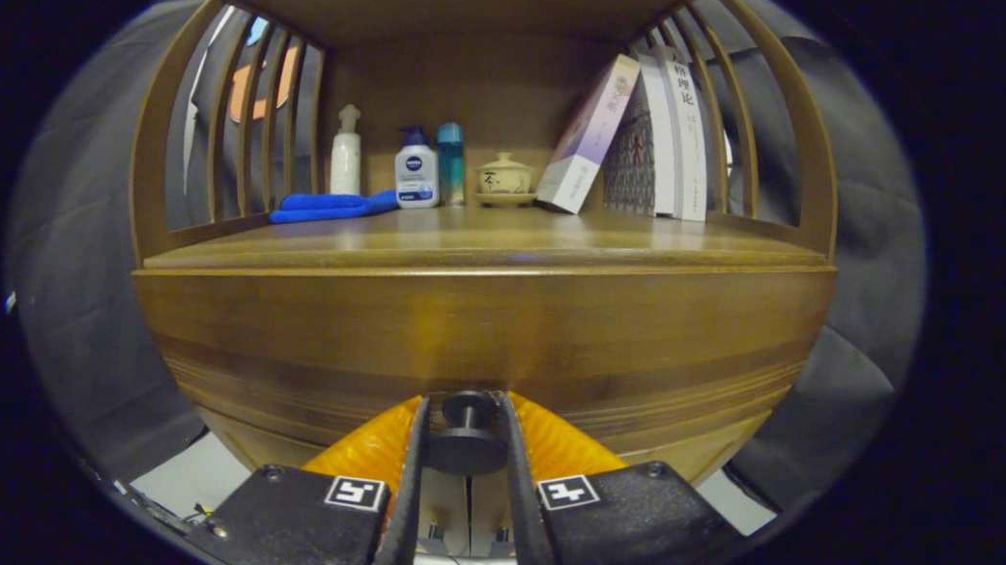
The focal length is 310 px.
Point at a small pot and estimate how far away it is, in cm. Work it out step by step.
Location: (502, 176)
Edge pixels: (476, 172), (531, 172)
Apparent size = 531 - 476 = 55 px
True size ~ 7.0 cm
Distance = focal length * true size / apparent size = 310 * 7.0 / 55 = 39.5 cm
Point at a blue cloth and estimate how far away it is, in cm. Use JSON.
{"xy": [303, 207], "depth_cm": 32.9}
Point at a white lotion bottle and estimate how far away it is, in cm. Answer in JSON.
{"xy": [347, 142], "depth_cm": 39.5}
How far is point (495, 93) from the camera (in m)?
0.404
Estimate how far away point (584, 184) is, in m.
0.289
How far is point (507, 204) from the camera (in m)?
0.389
